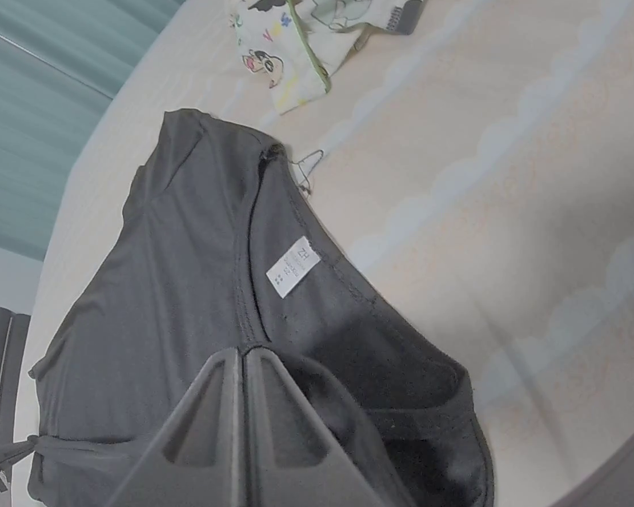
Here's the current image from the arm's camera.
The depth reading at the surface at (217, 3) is 450 millimetres.
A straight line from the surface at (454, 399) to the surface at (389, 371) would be 30 millimetres long.
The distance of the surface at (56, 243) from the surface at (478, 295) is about 1015 millimetres.
